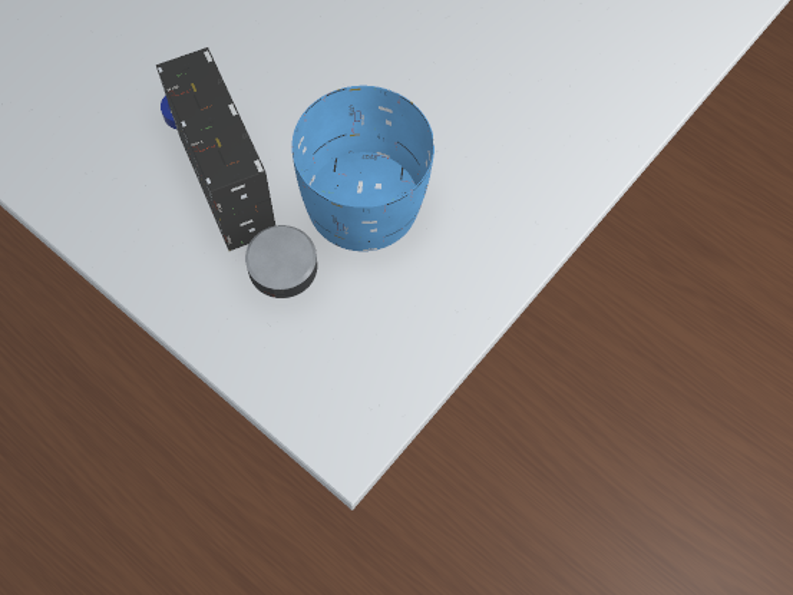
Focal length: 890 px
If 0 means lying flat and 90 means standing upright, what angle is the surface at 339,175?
0°
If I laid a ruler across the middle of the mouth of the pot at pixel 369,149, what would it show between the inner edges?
159 millimetres
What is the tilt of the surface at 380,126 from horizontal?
85°
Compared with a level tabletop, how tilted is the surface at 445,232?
0°
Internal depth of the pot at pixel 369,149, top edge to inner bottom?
124 millimetres
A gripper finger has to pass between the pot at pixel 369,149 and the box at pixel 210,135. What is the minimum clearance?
35 millimetres
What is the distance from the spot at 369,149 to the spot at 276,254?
198 millimetres
